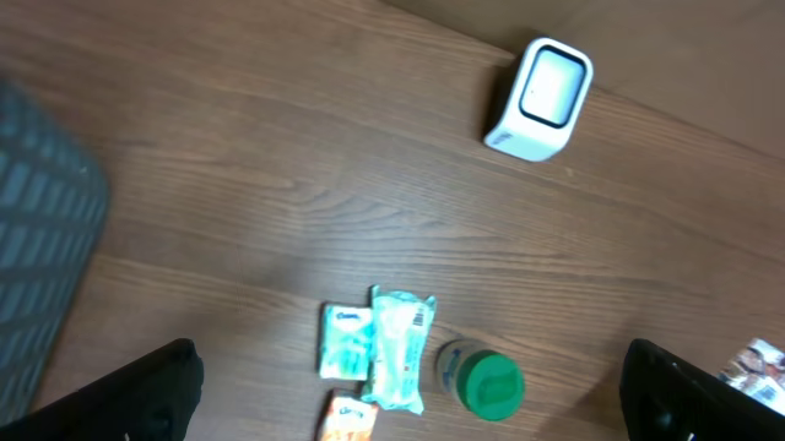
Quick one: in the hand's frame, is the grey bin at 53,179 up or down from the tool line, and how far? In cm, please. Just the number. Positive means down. 2.2
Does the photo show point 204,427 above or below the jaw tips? below
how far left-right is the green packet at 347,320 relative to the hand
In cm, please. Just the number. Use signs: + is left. 4.9
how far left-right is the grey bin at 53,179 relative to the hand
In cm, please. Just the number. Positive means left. 23.6
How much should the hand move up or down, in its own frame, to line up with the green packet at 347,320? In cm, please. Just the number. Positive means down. 20.6
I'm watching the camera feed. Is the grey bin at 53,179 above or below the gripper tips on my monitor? above
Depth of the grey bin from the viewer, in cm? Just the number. 27.4
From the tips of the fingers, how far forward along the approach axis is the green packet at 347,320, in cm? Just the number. 26.0
